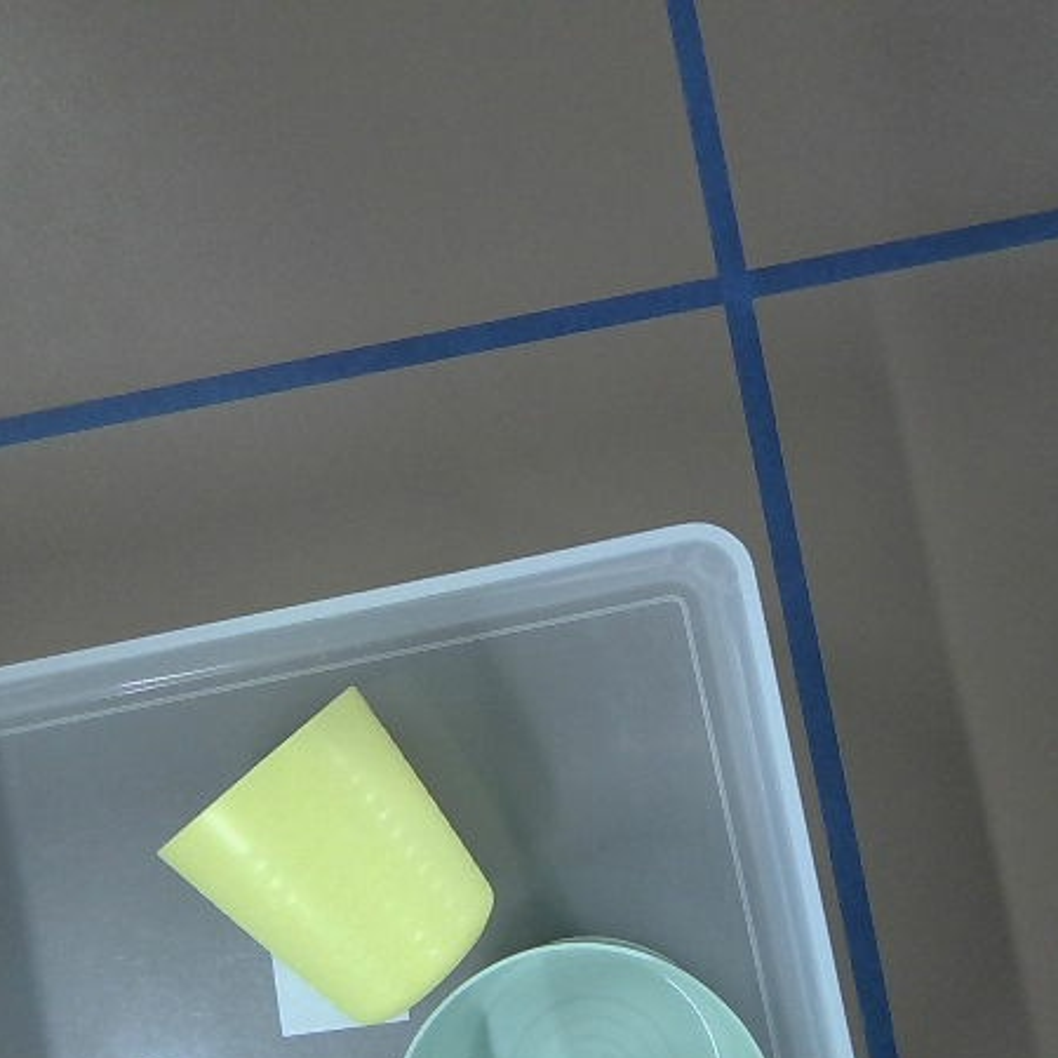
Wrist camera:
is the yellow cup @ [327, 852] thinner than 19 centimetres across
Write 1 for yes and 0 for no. 1
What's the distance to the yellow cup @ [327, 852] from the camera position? approximately 321 millimetres
